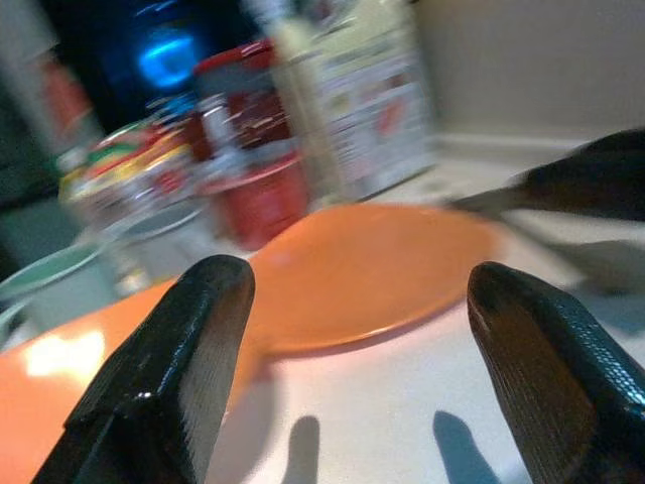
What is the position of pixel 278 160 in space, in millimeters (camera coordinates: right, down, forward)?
(-54, -89, 466)

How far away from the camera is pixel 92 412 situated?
0.189 feet

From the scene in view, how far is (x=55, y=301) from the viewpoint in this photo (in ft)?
1.022

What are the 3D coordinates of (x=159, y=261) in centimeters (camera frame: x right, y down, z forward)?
(-14.3, 1.9, 34.9)

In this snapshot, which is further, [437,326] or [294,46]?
[294,46]

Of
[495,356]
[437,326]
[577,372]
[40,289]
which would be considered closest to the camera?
[577,372]

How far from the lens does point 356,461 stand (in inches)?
7.16

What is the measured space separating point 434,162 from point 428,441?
40.7 cm

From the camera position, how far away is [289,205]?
0.440 meters

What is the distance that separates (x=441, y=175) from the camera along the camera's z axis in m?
0.488

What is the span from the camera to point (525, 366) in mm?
75

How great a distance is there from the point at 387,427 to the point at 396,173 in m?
0.348

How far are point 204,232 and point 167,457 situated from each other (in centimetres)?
31.9

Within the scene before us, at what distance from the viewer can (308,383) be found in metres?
0.235

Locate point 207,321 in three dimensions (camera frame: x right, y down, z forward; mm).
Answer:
(-21, 14, 71)

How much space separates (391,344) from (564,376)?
18.5 centimetres

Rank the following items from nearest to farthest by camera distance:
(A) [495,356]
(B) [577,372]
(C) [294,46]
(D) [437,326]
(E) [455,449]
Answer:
(B) [577,372]
(A) [495,356]
(E) [455,449]
(D) [437,326]
(C) [294,46]

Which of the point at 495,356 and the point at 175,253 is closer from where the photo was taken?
the point at 495,356

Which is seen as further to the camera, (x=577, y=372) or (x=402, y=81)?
(x=402, y=81)

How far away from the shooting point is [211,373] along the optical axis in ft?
0.243

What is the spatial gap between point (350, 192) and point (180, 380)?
0.424 metres

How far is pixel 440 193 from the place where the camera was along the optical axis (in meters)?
0.439

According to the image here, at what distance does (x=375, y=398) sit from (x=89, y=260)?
9.98 inches
